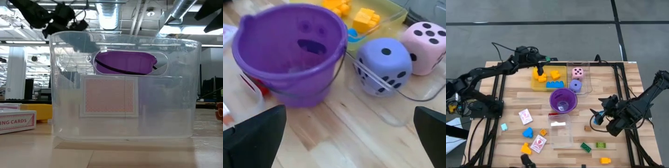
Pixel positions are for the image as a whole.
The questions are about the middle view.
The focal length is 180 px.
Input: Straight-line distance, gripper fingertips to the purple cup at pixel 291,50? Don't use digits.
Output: two hundred eighty-eight millimetres
